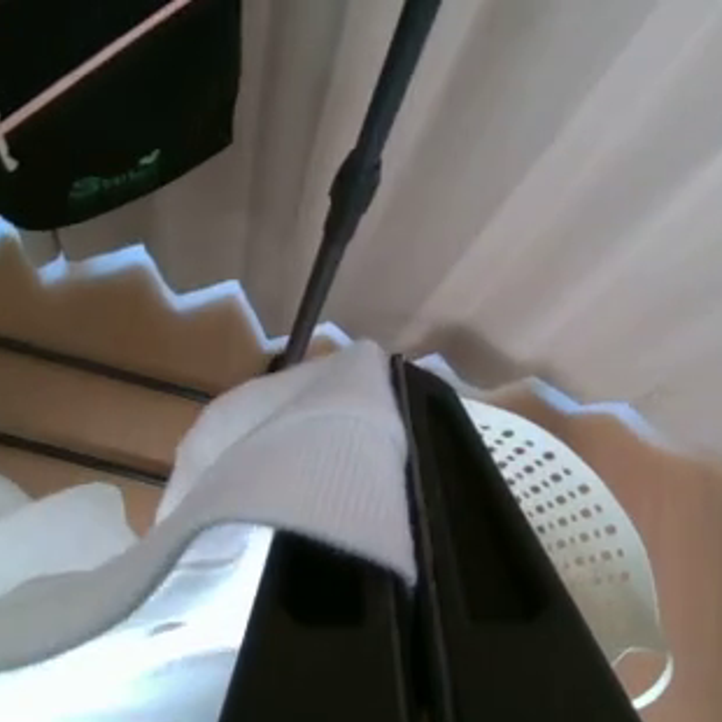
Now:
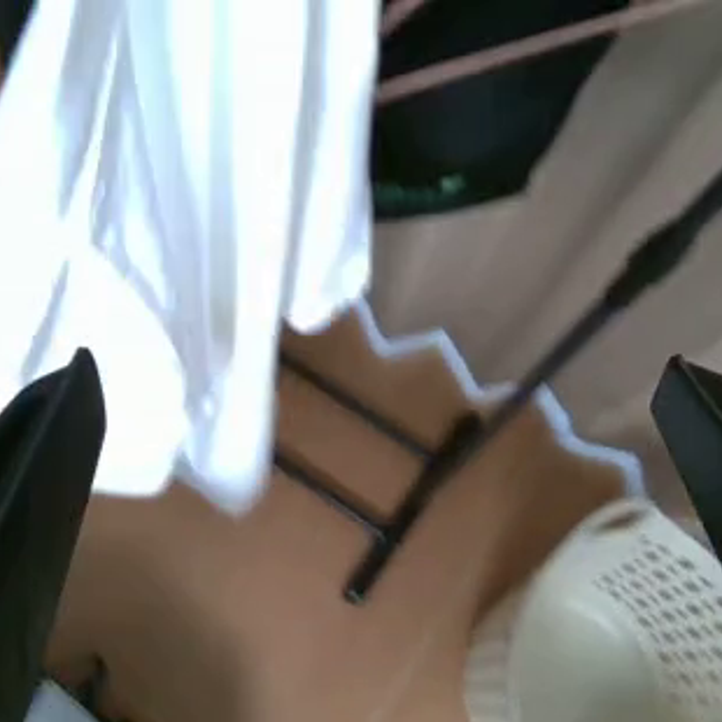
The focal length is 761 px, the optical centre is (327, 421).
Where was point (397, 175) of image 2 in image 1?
[93, 167]
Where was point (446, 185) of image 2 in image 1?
[146, 162]
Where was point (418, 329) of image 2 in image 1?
[200, 294]
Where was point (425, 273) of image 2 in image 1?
[183, 241]
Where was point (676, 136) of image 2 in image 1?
[355, 50]
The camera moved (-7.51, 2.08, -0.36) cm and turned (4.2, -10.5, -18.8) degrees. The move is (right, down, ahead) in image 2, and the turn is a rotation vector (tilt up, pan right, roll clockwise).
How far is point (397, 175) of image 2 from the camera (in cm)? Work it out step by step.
Same point in image 1: (93, 167)
Lens distortion: small
Corrected for the turn = (93, 167) rotated by (-4.2, 10.5, 18.8) degrees = (320, 197)
Parallax in x = 320 - 397 = -77 px
Pixels from centre = 320 - 327 = -7 px
Depth = (focal length × move right - pixels from centre × move ahead) / parallax = (761 × (-7.51) - (-7) × (-0.36)) / (-77) = (-5715.11 - 2.52) / (-77) = -5717.63 / (-77) = 74.3 cm
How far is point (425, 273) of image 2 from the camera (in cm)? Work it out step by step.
Same point in image 1: (183, 241)
Lens distortion: small
Corrected for the turn = (183, 241) rotated by (-4.2, 10.5, 18.8) degrees = (378, 287)
Parallax in x = 378 - 425 = -47 px
Pixels from centre = 378 - 327 = 51 px
Depth = (focal length × move right - pixels from centre × move ahead) / parallax = (761 × (-7.51) - 51 × (-0.36)) / (-47) = (-5715.11 - (-18.36)) / (-47) = -5696.75 / (-47) = 121.2 cm
